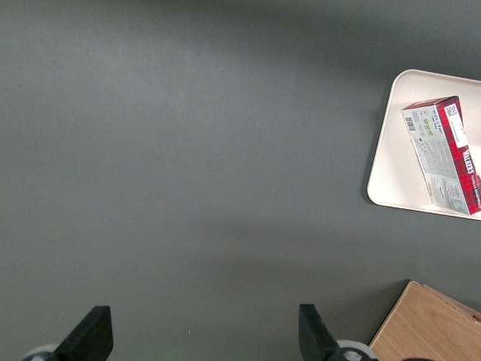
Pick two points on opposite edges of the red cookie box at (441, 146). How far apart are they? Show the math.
True size ≈ 21.7 cm
Endpoints: (428, 101), (462, 213)
Size in the image = √((462 − 428)² + (213 − 101)²) = 117 px
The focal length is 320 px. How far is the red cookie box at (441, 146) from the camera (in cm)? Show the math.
Depth = focal length × true size / size in the image = 320 × 21.7 / 117 = 59.4 cm
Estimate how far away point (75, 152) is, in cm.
63.2
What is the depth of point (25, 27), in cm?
58.3
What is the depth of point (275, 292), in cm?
70.3
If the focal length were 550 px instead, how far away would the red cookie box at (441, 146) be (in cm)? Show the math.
Depth = focal length × true size / size in the image = 550 × 21.7 / 117 = 102.0 cm
